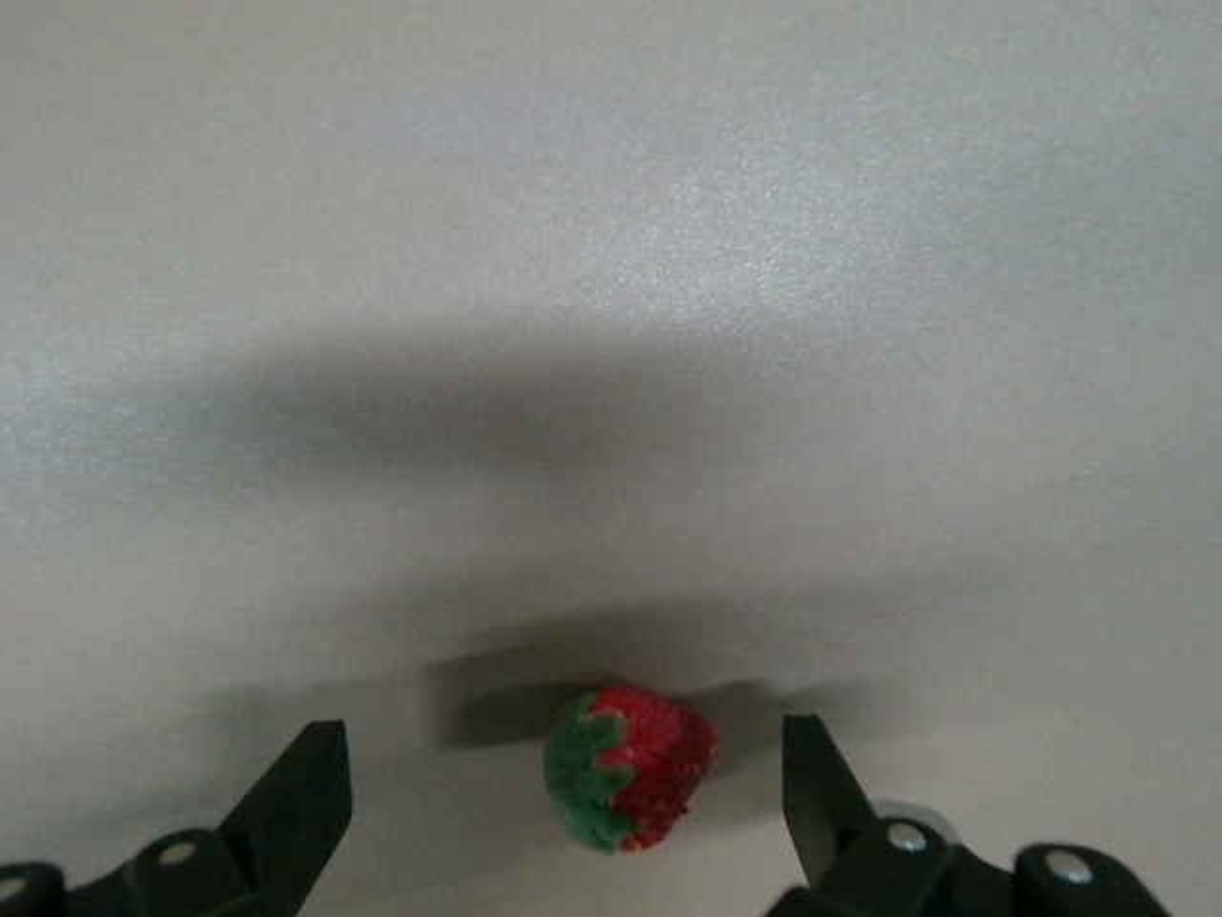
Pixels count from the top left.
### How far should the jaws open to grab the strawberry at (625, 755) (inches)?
1.2

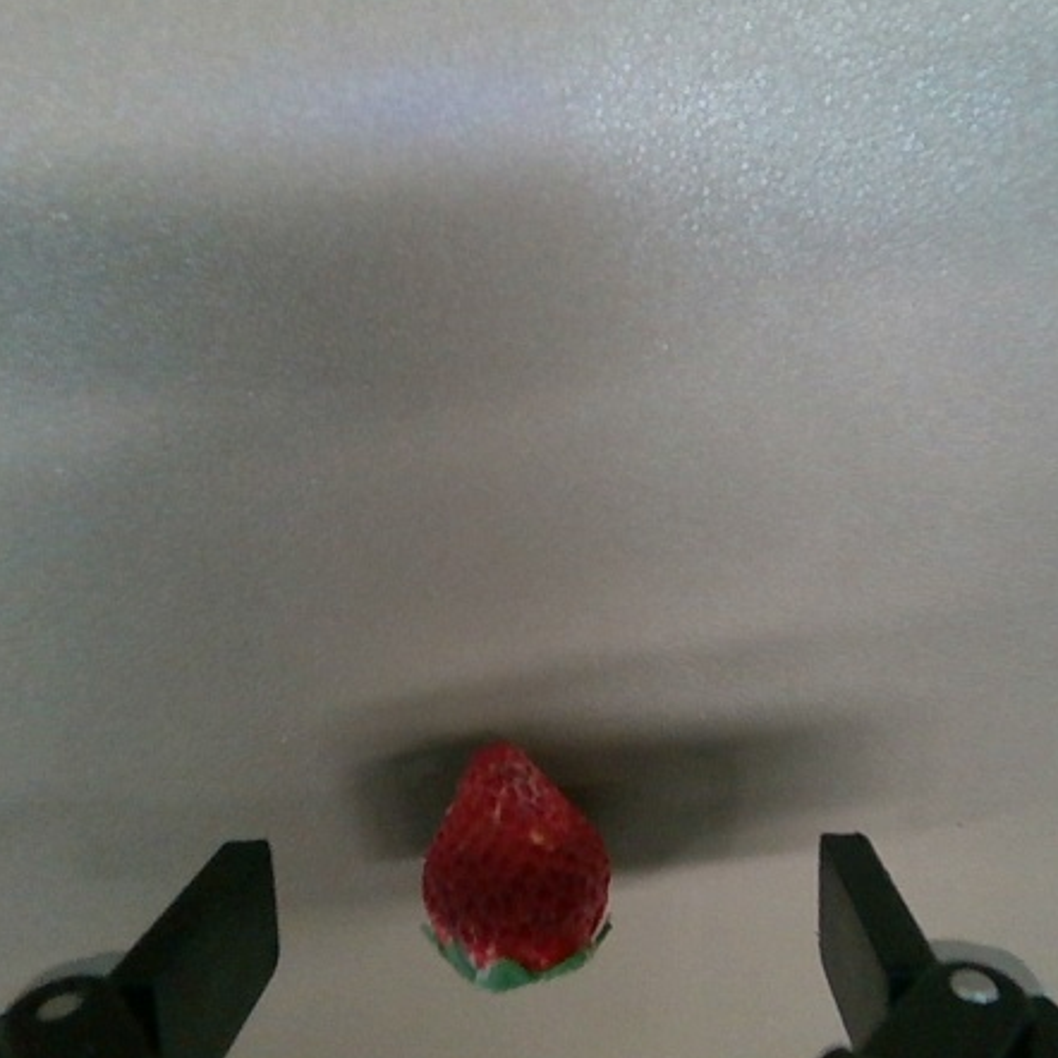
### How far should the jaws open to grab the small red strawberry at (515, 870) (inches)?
1.3

